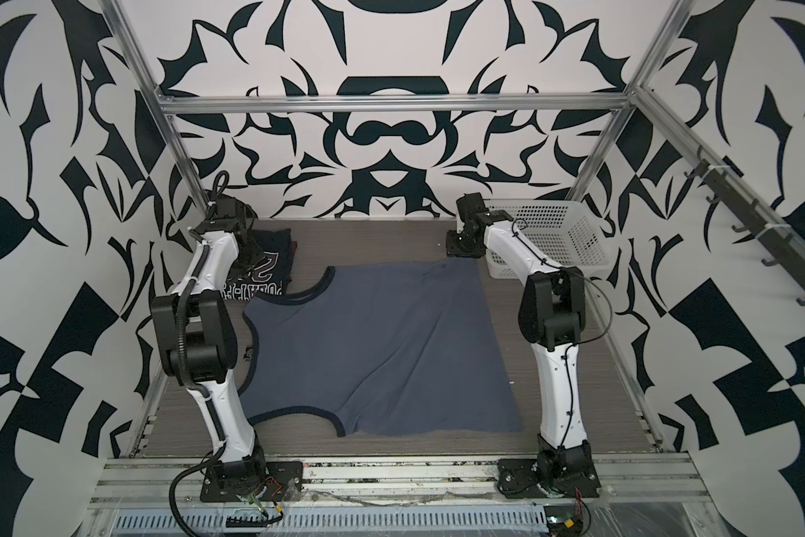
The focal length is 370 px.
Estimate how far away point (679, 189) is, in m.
0.806
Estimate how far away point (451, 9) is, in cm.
80.6
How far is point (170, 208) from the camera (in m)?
1.051
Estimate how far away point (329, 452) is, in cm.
79.3
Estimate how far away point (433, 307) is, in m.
1.009
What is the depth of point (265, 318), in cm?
98.3
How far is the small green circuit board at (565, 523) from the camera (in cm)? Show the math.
Edges: (546, 523), (584, 523)
Real size ≈ 7.2 cm
Size in the image = 584 - 546 = 38 px
Distance = focal length × real size / size in the image = 370 × 7.2 / 38 = 70.1 cm
